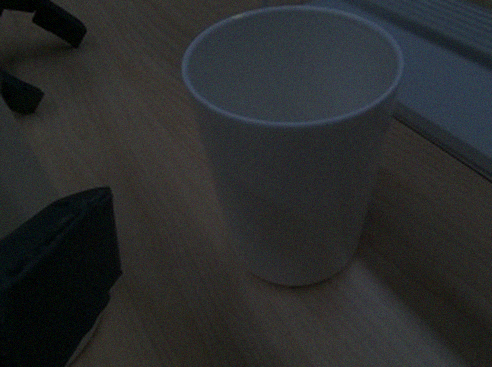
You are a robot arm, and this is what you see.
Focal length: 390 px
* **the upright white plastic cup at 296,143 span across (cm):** 6.3
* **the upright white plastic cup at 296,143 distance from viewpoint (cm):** 11.1
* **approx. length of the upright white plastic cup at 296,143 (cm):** 11.3
